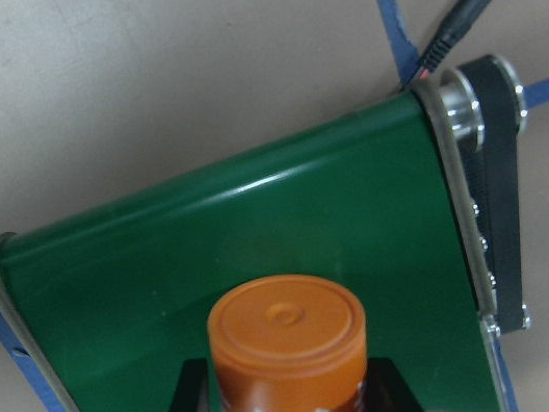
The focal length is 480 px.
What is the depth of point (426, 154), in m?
0.145
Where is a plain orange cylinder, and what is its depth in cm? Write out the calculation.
Position in the image: (285, 334)
Opposite edges: (214, 367), (365, 367)
Size in pixels = 365 − 214 = 151 px
Real size ≈ 4.3 cm
Distance from the camera = focal length × real size / size in pixels = 480 × 4.3 / 151 = 13.7 cm
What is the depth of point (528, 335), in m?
0.255
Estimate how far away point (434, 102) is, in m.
0.141
